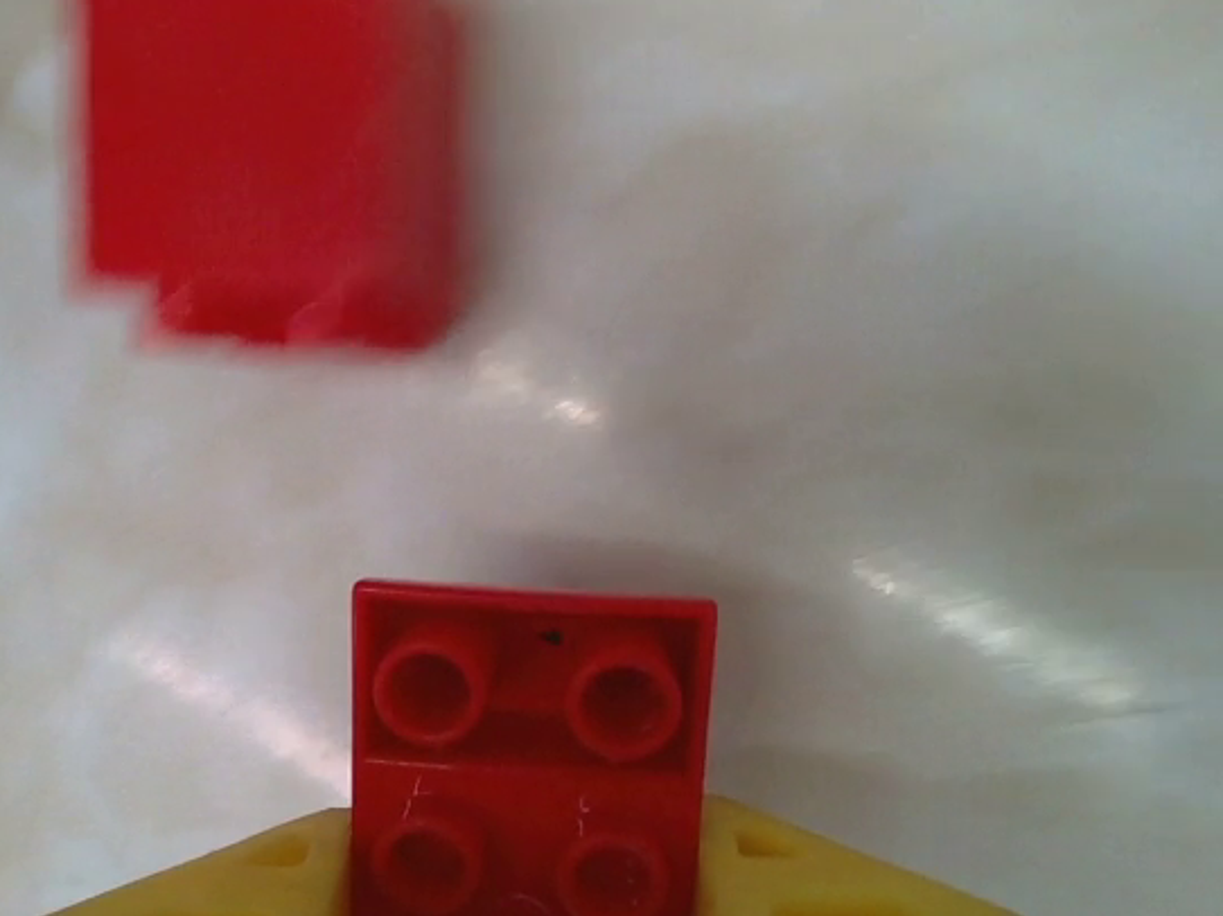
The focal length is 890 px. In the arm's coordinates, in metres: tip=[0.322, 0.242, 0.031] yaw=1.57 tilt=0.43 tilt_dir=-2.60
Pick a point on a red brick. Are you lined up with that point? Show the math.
Red brick: at (533, 779)
Spot straight below the gripper: (507, 854)
Error right in the image: about 0.006 m
Error up in the image: about 0.014 m
Image right, in the arm's axes = (cos(yaw), sin(yaw)) = (cos(1.57), sin(1.57)) = (0.001, 1.000)
Image up, in the arm's axes = (-sin(yaw), cos(yaw)) = (-1.000, 0.001)
Move = error right * image right + error up * image up = 0.006 * (0.001, 1.000) + 0.014 * (-1.000, 0.001) = (-0.014, 0.006) m
New position = tip + move = (0.322, 0.242) + (-0.014, 0.006) = (0.308, 0.248) m
Length of the move = sqrt((-0.014)^2 + 0.006^2) = 0.015 m
Lined up (within 0.02 m)? 0.015 < 0.02, so yes
